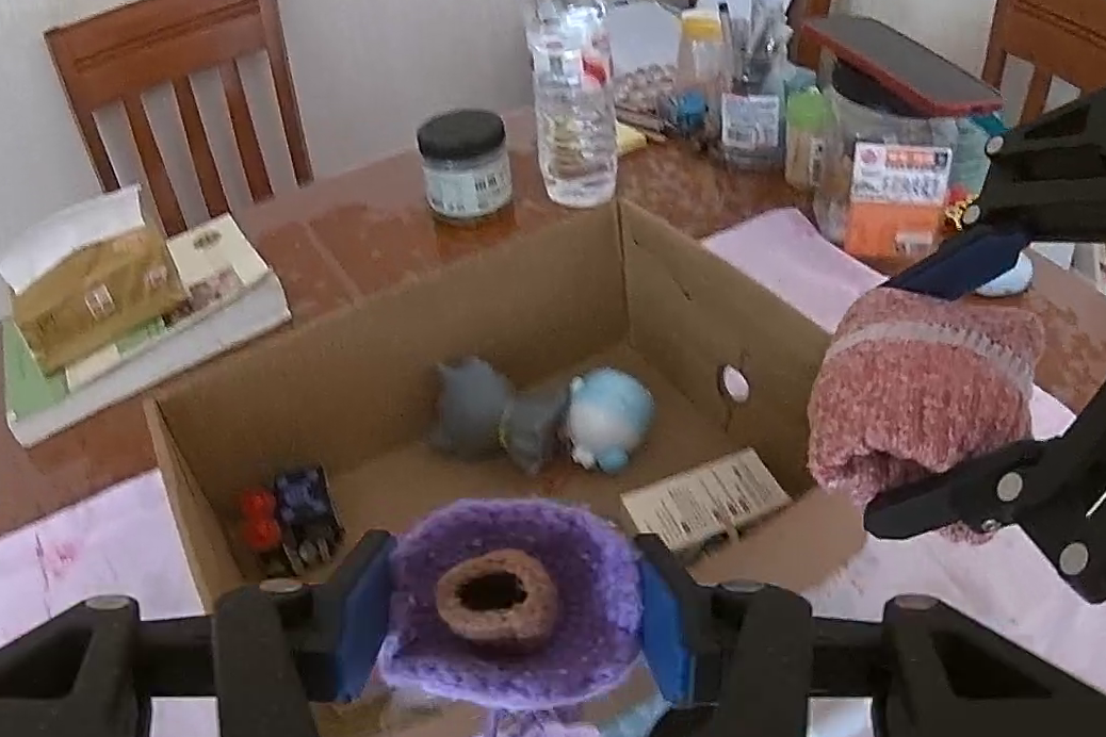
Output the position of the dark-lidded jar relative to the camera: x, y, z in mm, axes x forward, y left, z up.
(609, 37, 153)
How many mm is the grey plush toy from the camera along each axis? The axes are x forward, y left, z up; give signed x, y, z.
(426, 16, -29)
